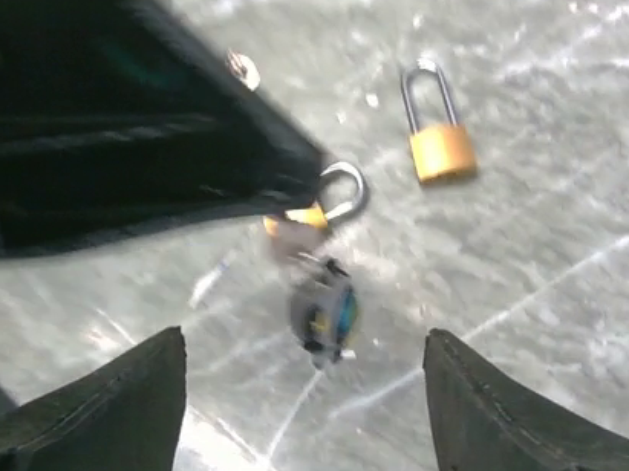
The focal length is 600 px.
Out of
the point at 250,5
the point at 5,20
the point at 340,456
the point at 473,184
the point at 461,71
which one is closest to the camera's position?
the point at 5,20

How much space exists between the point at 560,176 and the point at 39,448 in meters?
0.286

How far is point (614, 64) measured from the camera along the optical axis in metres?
0.318

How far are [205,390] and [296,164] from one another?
0.192m

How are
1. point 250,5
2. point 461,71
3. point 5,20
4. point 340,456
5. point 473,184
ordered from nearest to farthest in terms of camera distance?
point 5,20
point 340,456
point 473,184
point 461,71
point 250,5

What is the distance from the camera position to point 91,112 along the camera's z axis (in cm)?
12.8

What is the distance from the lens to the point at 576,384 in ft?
0.887

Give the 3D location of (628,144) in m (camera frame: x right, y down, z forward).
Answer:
(0.159, -0.046, 0.303)

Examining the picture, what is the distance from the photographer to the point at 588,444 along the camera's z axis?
0.076m

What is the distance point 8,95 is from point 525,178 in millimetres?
254

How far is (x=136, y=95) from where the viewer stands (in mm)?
130

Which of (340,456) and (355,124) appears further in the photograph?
(355,124)

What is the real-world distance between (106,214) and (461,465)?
0.298ft

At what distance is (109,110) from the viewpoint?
129 mm

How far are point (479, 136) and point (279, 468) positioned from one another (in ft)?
0.655

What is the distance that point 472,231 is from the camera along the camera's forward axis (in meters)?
0.305

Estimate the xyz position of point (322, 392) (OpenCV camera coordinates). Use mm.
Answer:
(4, 78, 295)

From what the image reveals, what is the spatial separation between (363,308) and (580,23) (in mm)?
197

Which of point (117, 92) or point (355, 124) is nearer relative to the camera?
point (117, 92)

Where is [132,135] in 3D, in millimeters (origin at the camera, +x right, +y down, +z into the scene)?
(-39, -22, 132)

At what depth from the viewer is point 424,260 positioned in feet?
1.003

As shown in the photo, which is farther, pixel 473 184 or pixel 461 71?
pixel 461 71

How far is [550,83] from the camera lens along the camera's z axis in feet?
1.060
